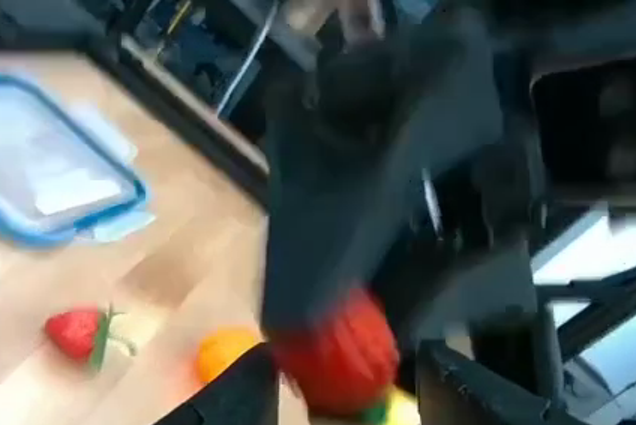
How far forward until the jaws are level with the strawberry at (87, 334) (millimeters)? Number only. 157
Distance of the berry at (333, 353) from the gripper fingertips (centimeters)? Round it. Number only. 2
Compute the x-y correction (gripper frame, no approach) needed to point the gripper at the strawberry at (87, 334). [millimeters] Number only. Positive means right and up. [-131, -74]
